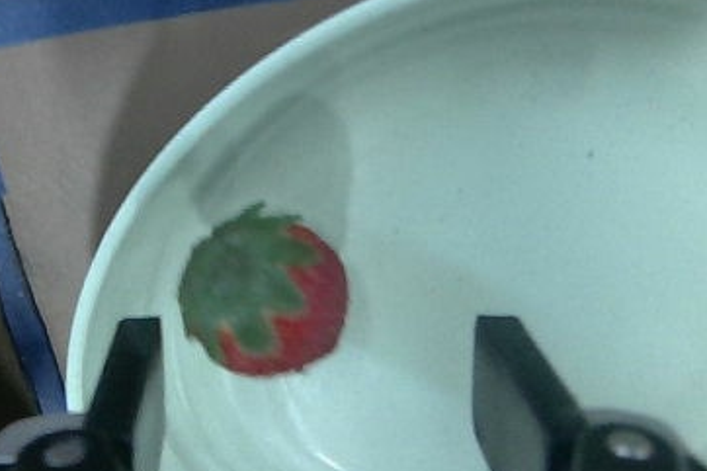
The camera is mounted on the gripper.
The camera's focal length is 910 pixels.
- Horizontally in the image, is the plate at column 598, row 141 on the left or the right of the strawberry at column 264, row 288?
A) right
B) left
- A)
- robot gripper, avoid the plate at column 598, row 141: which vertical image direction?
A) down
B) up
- A)
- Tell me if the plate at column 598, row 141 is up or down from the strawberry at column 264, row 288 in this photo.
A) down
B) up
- B)
